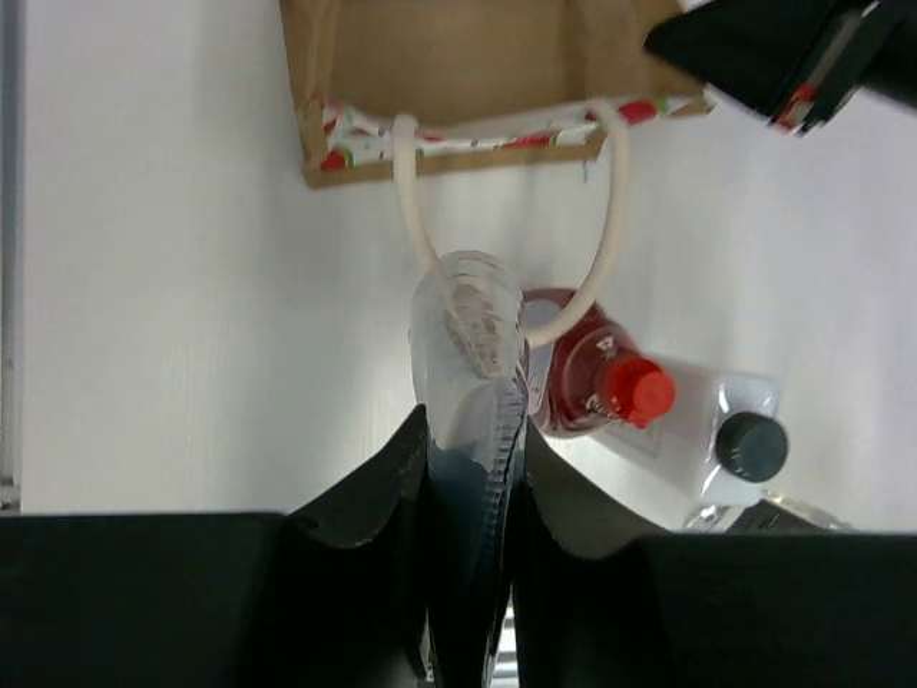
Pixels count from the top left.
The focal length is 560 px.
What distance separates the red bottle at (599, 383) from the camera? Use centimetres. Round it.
Somewhere near 27 cm.
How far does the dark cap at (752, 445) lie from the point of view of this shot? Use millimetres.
About 281 mm from the camera.
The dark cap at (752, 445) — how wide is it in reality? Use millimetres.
Approximately 39 mm.
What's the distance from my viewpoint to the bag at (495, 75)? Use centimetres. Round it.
That's 41 cm.
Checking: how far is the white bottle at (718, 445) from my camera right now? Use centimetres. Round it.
29 cm.
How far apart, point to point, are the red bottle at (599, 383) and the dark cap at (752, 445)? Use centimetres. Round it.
Around 9 cm.
